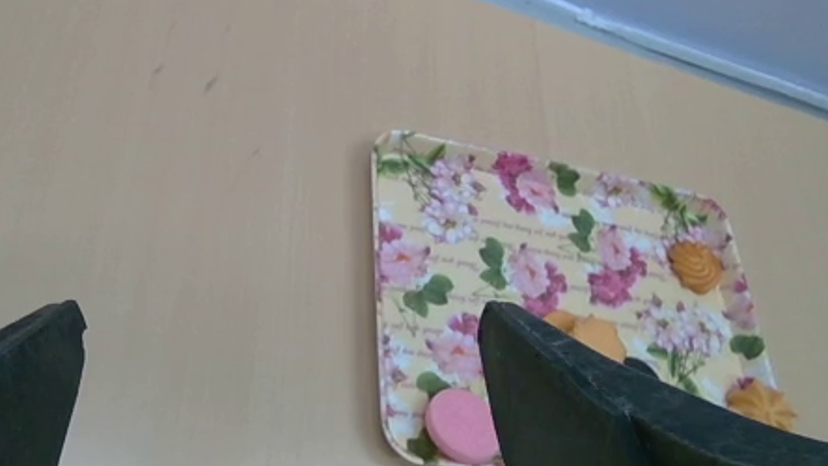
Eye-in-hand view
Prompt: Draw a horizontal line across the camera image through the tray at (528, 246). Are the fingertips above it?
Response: No.

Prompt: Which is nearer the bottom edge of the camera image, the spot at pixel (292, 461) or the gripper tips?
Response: The spot at pixel (292, 461).

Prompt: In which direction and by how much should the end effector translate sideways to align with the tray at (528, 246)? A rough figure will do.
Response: Right 6 in.

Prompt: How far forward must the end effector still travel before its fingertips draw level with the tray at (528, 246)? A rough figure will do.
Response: 9 in.

